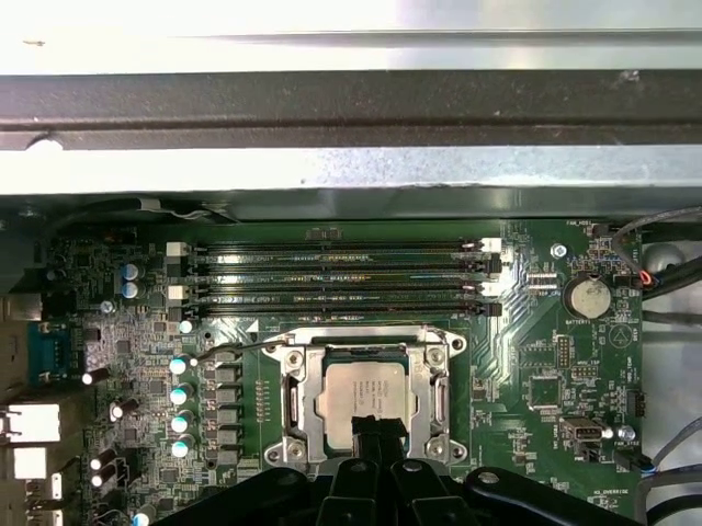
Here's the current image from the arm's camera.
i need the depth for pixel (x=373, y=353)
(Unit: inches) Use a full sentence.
Pixel (x=373, y=353) is at a depth of 8.4 in.

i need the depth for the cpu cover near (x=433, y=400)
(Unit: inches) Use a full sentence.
The cpu cover near (x=433, y=400) is at a depth of 8.4 in.

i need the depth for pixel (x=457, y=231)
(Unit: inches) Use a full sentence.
Pixel (x=457, y=231) is at a depth of 8.5 in.

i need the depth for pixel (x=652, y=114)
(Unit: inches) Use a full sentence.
Pixel (x=652, y=114) is at a depth of 2.7 in.

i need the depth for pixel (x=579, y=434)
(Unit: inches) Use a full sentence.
Pixel (x=579, y=434) is at a depth of 8.3 in.

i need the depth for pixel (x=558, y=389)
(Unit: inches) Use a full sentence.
Pixel (x=558, y=389) is at a depth of 8.7 in.

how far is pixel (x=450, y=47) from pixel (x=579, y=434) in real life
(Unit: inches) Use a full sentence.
In the real scene, pixel (x=579, y=434) and pixel (x=450, y=47) are separated by 8.3 in, point to point.

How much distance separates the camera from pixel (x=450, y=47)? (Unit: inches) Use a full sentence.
The picture puts pixel (x=450, y=47) at a depth of 9.2 in.

